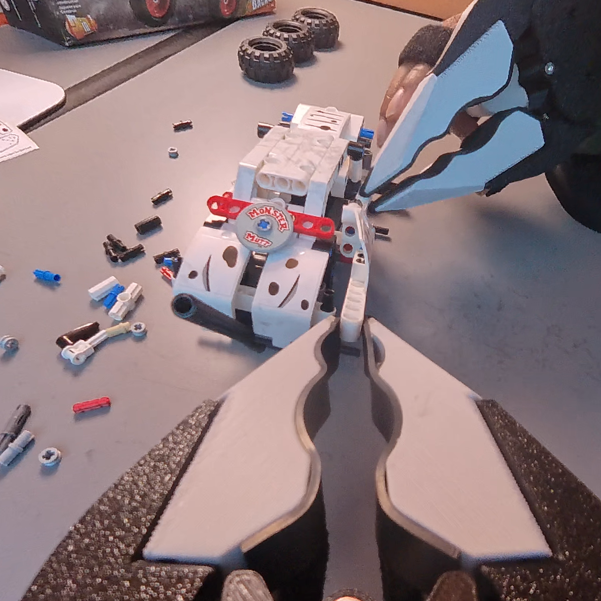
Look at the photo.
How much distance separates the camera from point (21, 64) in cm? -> roughly 47.5cm
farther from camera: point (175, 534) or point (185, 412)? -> point (185, 412)
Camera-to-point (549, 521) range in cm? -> roughly 5.8cm
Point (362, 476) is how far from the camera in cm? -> roughly 18.1cm
